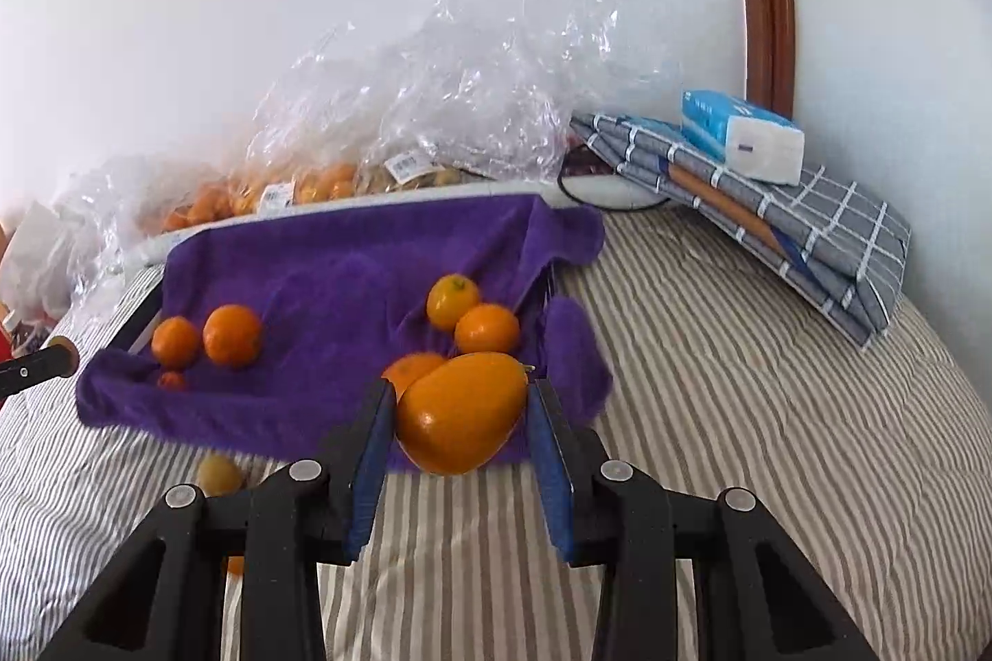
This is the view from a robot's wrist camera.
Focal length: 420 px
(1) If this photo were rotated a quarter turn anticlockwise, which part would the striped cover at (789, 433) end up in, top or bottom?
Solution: top
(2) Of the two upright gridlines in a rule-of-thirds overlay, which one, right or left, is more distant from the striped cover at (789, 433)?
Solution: left
